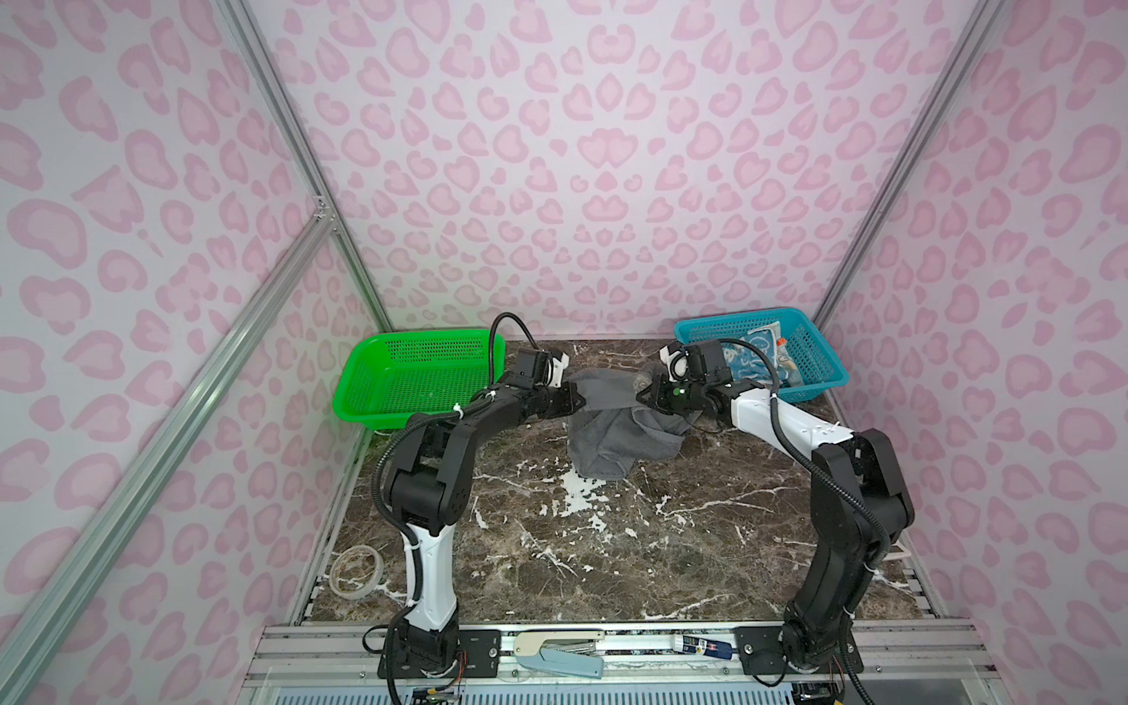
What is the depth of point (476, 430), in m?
0.565
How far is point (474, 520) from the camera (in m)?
0.906
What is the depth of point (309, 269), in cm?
94.6
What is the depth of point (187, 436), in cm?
59.5
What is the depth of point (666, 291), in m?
1.156
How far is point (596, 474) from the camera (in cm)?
95.3
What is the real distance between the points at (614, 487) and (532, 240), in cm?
59.8
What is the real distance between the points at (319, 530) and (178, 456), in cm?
43.0
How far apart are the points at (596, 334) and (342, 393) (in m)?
0.665
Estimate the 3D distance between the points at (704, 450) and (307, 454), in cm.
85.3
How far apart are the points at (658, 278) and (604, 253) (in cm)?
15.9
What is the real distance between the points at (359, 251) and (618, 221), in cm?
61.9
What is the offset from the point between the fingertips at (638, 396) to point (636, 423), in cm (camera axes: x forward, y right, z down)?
-3.2, -0.8, 5.4
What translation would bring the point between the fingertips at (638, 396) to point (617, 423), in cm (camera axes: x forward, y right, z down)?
3.9, -4.1, 6.2
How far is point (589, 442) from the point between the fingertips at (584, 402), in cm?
9.2
